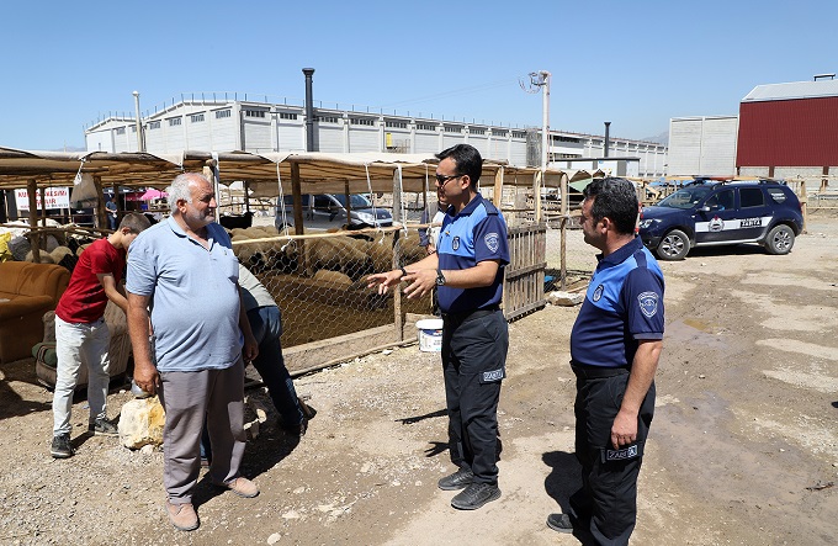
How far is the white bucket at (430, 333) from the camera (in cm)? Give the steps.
Edge pixels: (429, 318), (429, 352)
True size ≈ 35.3 cm
Size in the image = 352 − 318 = 34 px
Focal length ≈ 570 px
Distance = focal length × true size ÷ size in the image = 570 × 35.3 ÷ 34 = 591.8 cm
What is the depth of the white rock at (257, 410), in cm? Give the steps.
Edge pixels: (246, 396), (261, 424)
True size ≈ 24.7 cm
Size in the image = √((261 − 246)² + (424 − 396)²) = 32 px
Distance = focal length × true size ÷ size in the image = 570 × 24.7 ÷ 32 = 440.0 cm
